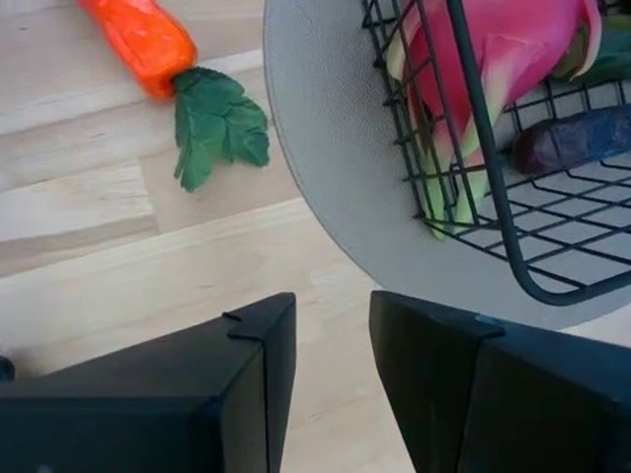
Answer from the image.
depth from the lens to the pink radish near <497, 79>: 0.206 metres
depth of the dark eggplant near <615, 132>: 0.277 metres
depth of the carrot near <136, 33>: 0.210 metres
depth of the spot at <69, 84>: 0.234 metres
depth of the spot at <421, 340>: 0.080 metres
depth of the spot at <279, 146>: 0.265 metres
